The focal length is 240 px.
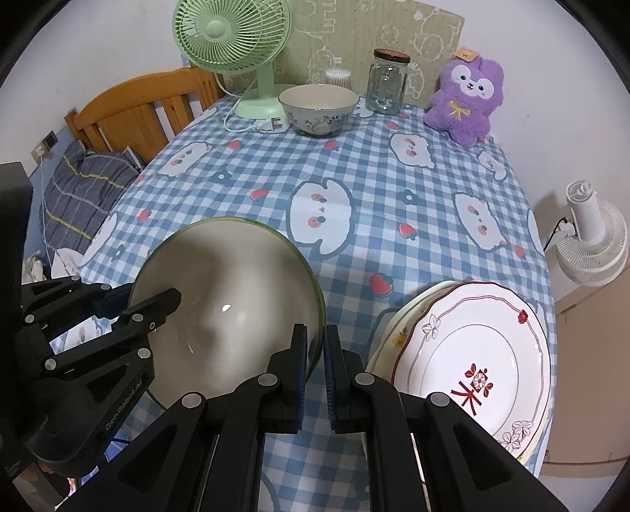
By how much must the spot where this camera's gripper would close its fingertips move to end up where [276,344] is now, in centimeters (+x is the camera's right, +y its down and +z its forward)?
(-2.5, 1.1, 2.3)

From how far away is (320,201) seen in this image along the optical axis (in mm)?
287

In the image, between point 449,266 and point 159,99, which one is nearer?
point 449,266

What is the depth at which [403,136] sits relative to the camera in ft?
1.209

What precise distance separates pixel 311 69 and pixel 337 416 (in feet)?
2.075

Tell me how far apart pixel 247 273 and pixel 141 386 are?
0.100 m

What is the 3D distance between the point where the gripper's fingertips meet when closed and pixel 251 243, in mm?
71

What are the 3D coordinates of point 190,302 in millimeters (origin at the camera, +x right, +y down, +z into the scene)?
(-89, 23, 159)

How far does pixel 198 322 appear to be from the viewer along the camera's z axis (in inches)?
6.34

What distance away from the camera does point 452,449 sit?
0.042 metres

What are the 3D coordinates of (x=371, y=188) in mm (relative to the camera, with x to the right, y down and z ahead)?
(76, -108, 301)

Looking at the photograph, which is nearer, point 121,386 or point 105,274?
point 121,386

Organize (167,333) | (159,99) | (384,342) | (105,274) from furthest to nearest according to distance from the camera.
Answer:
(159,99), (105,274), (384,342), (167,333)

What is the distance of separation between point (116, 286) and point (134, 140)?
0.816 m

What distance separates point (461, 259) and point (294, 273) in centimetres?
21.7

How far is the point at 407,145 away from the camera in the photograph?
1.157 feet

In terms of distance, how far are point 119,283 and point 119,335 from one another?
0.680 ft

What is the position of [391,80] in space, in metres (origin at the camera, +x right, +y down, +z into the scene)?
(0.145, -0.355, 0.332)

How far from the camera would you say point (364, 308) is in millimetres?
226

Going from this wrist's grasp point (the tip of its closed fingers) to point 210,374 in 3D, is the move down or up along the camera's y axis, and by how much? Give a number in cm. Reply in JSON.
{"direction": "down", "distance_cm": 3.6}

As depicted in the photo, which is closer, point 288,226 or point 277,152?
point 288,226

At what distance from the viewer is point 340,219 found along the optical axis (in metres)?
0.275

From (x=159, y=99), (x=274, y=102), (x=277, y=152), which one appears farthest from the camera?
(x=159, y=99)

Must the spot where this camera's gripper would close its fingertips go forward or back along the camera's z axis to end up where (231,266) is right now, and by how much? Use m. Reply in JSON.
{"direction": "forward", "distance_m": 0.031}

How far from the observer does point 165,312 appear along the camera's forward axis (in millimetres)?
139

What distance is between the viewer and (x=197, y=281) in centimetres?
15.9

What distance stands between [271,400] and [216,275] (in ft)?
0.366
